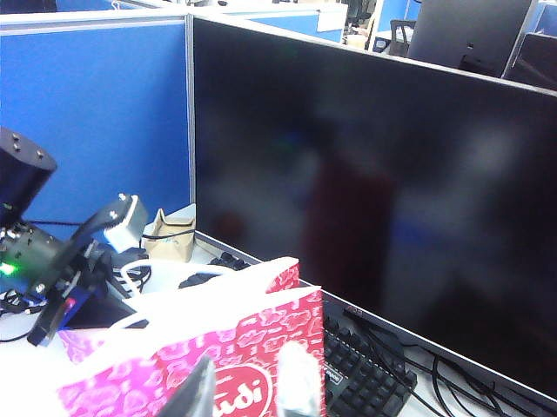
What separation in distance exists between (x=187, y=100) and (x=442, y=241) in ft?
2.11

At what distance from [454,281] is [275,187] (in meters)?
0.27

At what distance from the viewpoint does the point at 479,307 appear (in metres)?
0.48

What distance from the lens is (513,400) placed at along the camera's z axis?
610 millimetres

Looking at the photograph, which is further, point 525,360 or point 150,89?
point 150,89

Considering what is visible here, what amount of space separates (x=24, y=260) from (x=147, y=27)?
0.55m

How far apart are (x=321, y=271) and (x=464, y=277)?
19.7 cm

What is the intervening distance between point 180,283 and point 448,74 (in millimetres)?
599

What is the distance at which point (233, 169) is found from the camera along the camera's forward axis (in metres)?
0.60

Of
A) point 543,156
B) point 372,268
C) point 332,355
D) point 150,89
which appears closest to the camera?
point 543,156

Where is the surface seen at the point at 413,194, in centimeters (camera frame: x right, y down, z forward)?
(15.3, -1.5, 46.5)

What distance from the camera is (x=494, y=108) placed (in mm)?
387

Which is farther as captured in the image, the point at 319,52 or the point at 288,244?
the point at 288,244

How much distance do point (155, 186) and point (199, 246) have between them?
0.18 metres

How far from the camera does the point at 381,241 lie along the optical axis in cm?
51.5

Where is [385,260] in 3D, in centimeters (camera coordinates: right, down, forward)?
(13.5, 7.0, 52.6)

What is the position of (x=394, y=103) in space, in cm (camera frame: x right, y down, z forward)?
(12.2, -11.3, 43.4)

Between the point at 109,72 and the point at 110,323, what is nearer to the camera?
the point at 110,323

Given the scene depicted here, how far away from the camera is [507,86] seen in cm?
37.4

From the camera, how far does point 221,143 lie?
58.7cm

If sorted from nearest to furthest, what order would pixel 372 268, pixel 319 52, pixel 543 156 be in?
pixel 543 156, pixel 319 52, pixel 372 268

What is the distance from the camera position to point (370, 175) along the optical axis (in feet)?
1.59

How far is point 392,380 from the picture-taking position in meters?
0.60
